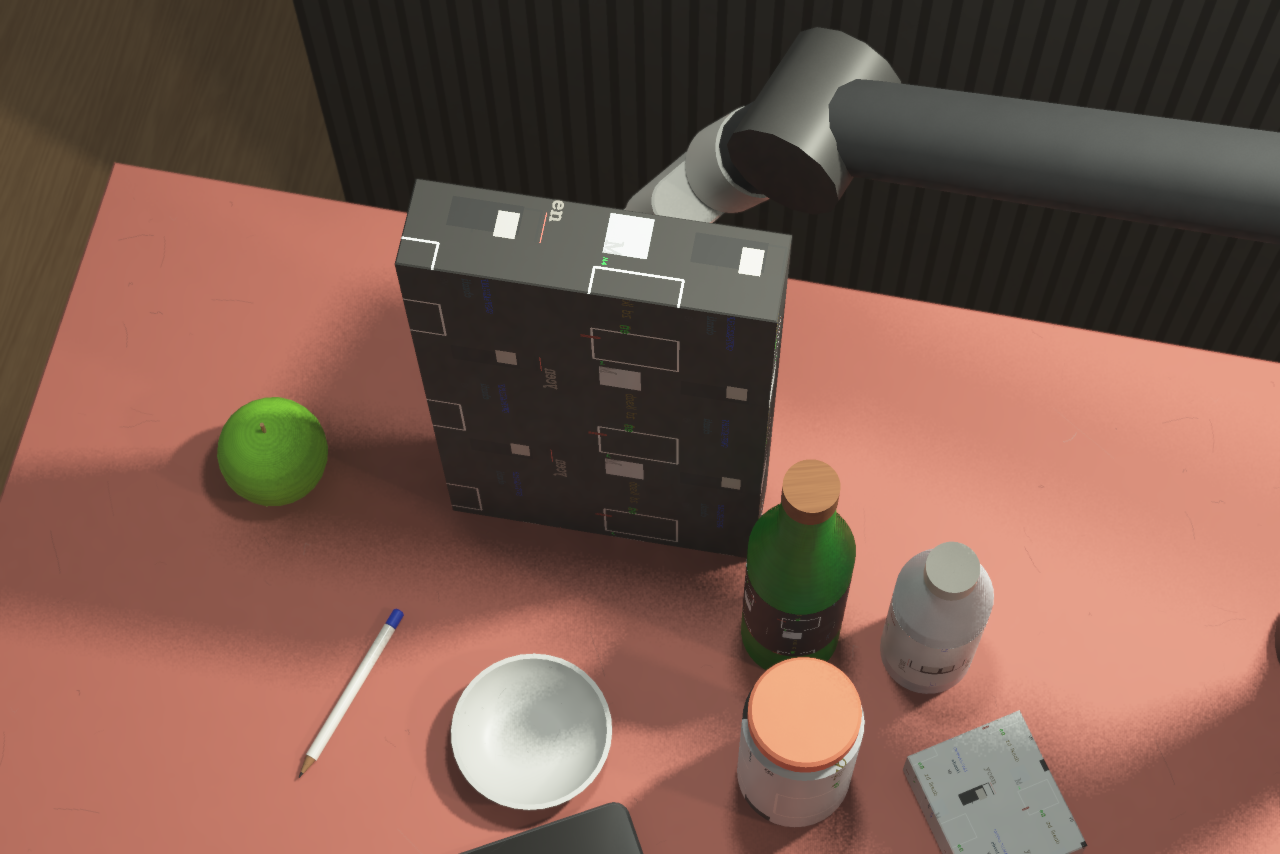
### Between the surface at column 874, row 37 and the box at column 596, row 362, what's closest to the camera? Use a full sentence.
Of the surface at column 874, row 37 and the box at column 596, row 362, nearest the camera position is the box at column 596, row 362.

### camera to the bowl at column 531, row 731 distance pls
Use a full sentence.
The camera is separated from the bowl at column 531, row 731 by 1.36 meters.

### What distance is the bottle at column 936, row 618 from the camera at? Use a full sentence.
The bottle at column 936, row 618 appears at a camera distance of 1.27 meters.

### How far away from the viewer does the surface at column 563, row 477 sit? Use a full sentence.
From where the picture was taken, the surface at column 563, row 477 is about 1.33 meters away.

